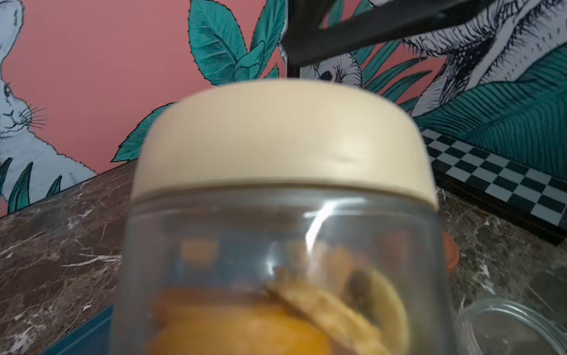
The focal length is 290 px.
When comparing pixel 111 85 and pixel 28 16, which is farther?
pixel 111 85

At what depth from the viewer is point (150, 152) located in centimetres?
6.0

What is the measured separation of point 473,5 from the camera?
0.350 ft

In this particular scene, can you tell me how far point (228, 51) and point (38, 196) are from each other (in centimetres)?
49.8

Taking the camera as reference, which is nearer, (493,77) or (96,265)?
(96,265)

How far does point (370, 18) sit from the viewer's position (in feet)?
0.362

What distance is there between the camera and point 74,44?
1.623 feet

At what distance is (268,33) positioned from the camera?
0.801 meters

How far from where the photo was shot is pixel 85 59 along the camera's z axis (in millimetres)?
514

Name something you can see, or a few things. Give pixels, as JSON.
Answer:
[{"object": "cookies", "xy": [256, 342]}]

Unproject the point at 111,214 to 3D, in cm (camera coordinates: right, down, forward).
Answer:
(-28.7, 5.7, 47.7)

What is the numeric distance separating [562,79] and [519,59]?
0.072 m

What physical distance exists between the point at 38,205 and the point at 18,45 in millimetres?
242

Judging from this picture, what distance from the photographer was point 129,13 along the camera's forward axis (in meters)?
0.541

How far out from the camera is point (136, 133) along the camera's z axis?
2.048 feet

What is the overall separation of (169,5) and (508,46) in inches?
25.84

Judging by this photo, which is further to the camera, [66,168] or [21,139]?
[66,168]

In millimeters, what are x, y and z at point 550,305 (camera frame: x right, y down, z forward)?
(326, 147, 352)
